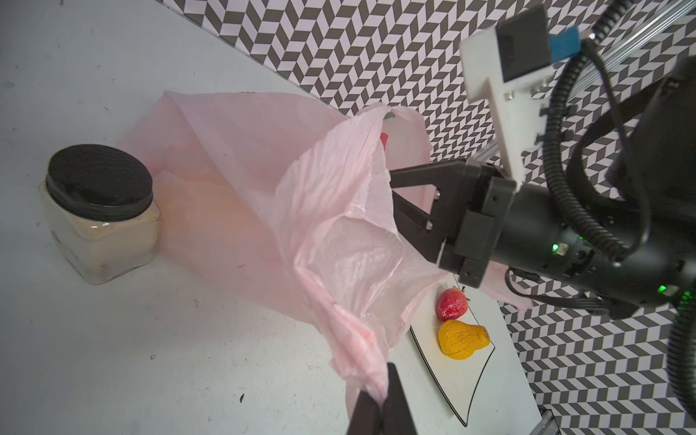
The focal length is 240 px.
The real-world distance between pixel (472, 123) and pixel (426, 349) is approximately 0.61 meters.
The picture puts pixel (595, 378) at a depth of 0.58 meters.
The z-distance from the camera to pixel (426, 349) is 0.42 meters.
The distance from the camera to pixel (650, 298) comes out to 0.14 meters.
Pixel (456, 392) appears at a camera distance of 0.43 meters.
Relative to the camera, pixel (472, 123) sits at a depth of 0.71 meters.
